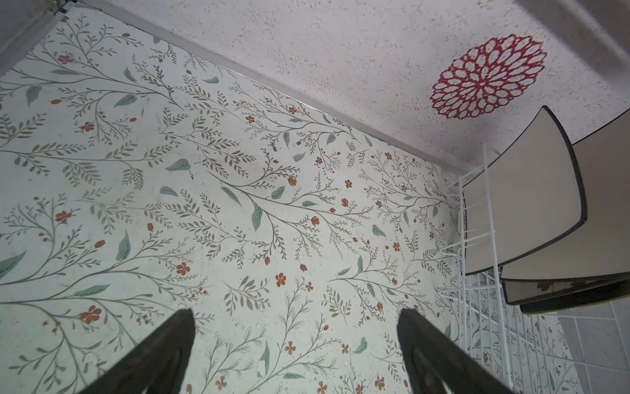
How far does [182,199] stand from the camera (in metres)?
0.301

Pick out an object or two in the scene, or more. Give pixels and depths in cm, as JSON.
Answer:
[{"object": "rack", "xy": [463, 263], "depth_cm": 37.8}]

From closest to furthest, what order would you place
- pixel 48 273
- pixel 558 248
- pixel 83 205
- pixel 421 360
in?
pixel 421 360, pixel 48 273, pixel 83 205, pixel 558 248

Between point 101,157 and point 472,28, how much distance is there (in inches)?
22.79

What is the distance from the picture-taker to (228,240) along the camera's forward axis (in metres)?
0.305

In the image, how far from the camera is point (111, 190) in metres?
0.274

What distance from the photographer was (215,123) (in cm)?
36.2

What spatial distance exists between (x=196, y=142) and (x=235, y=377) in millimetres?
298

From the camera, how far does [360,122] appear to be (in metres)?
0.526

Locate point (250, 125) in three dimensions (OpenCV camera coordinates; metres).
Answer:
(-0.080, -0.115, 0.387)

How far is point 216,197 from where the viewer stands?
0.320 m

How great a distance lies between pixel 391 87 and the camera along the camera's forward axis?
46.0 centimetres

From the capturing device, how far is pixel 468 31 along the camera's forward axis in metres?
0.361

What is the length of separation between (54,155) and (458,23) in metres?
0.597

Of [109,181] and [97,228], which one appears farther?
[109,181]

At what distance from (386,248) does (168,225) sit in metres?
0.354

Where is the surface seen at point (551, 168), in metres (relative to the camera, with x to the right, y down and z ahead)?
(0.361, -0.036, 0.313)
